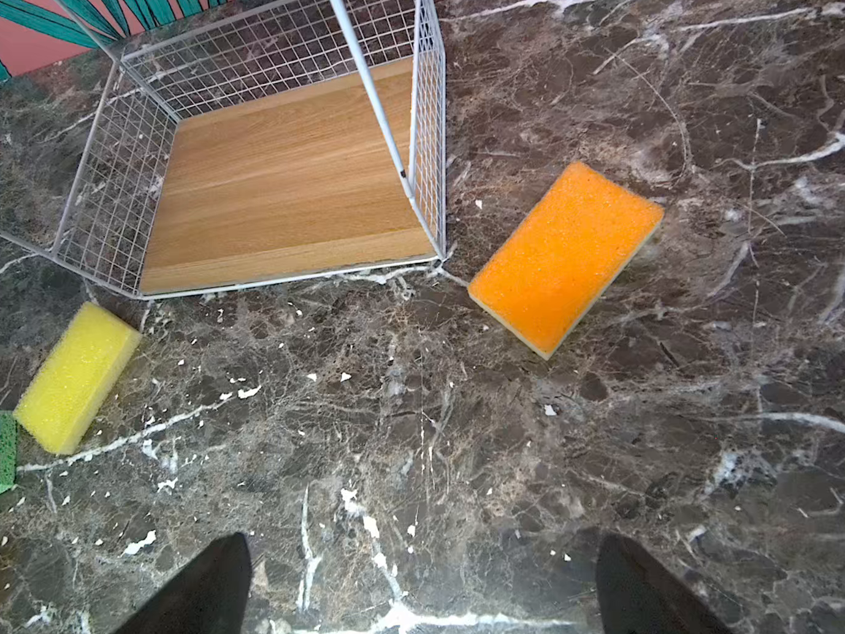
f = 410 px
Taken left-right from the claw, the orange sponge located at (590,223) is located 11.7 cm right.
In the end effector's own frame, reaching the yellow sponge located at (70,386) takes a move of 30.7 cm left, 12.4 cm down and 24.7 cm forward.
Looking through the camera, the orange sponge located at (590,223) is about 27.5 cm away.
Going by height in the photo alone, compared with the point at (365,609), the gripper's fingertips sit higher.
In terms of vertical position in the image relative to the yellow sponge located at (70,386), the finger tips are further down.
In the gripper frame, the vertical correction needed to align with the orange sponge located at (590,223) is 2.0 cm up.
